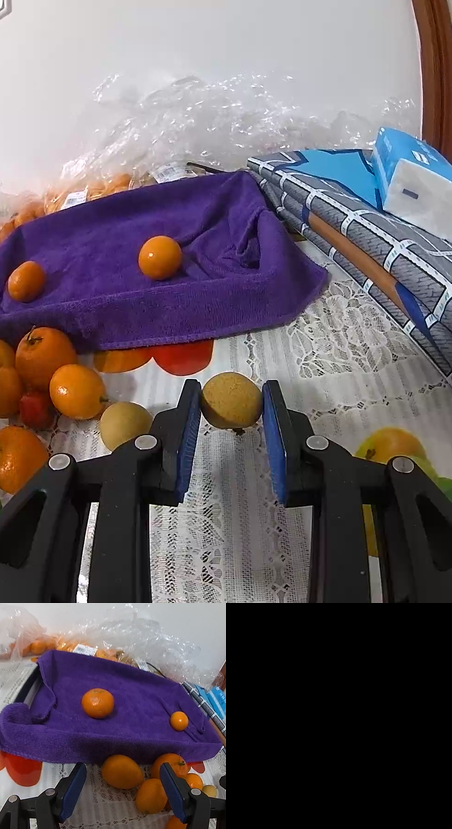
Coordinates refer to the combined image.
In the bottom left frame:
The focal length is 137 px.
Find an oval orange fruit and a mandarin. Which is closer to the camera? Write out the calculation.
Oval orange fruit: pixel (122, 772), depth ~ 11.6 cm
Mandarin: pixel (98, 703), depth ~ 16.1 cm
Comparison: 11.6 < 16.1
Closer to the camera: oval orange fruit
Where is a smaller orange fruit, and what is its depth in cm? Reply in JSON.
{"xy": [179, 721], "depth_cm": 22.0}
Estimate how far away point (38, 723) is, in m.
0.132
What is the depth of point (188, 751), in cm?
16.9
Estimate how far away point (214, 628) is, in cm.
36.3
